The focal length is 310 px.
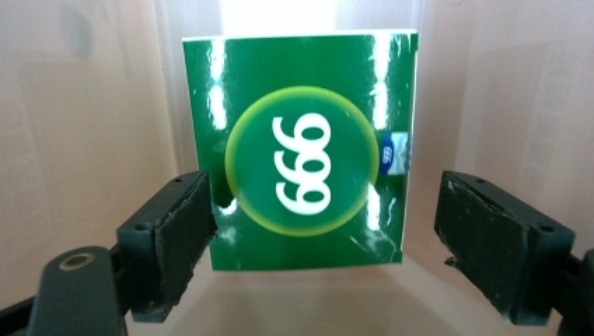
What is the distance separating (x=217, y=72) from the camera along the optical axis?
97 mm

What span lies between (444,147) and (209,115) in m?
0.149

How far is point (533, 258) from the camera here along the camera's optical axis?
0.206 ft

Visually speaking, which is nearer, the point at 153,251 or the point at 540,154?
the point at 153,251

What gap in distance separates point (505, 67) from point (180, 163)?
199mm

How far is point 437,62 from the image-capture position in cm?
17.2

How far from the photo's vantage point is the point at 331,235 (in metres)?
0.115

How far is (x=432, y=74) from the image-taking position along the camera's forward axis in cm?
17.4

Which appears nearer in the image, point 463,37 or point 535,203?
point 463,37

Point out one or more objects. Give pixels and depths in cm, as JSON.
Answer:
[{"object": "green box", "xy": [301, 90], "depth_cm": 9.9}]

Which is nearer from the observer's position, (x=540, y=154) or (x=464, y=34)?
(x=464, y=34)

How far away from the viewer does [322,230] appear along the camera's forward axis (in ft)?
0.373

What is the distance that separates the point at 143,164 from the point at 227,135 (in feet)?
0.343

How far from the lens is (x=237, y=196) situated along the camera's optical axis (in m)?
0.096

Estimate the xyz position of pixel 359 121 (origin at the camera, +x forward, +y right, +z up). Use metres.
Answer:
(0.102, 0.021, 0.016)

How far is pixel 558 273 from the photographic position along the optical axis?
6.3cm

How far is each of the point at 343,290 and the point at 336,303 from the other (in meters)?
0.012

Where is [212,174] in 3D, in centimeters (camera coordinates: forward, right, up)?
(8.9, -2.5, -0.2)
